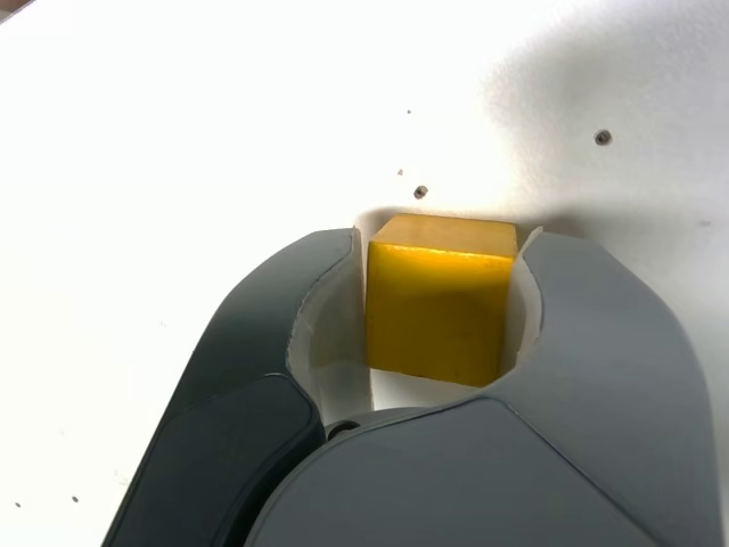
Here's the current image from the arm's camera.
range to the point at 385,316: 12 centimeters
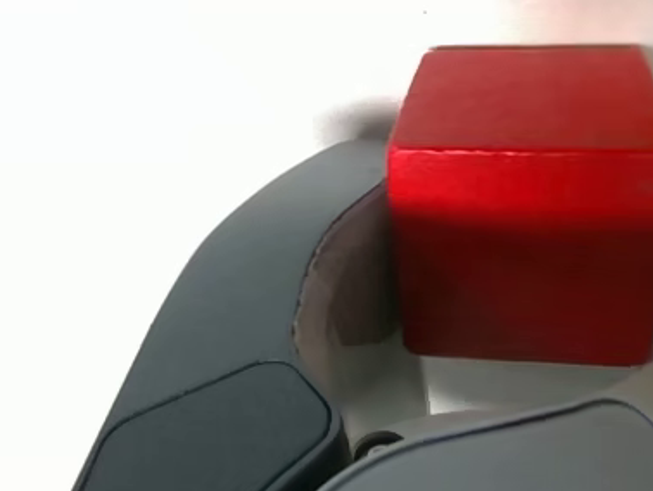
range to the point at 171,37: 14 centimeters
